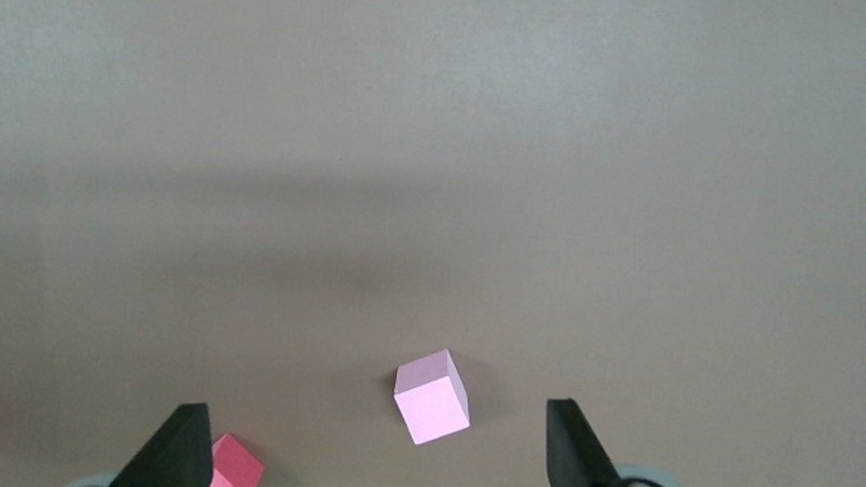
<question>Moving forward 10 in along where it's aimed, does the hand stay short of the pink cube seen at (430, 388)?</question>
<answer>Yes.</answer>
<question>Horizontal alignment with the pink cube seen at (430, 388) requires moving which way, left or right?</question>
<answer>Confirmed: right.</answer>
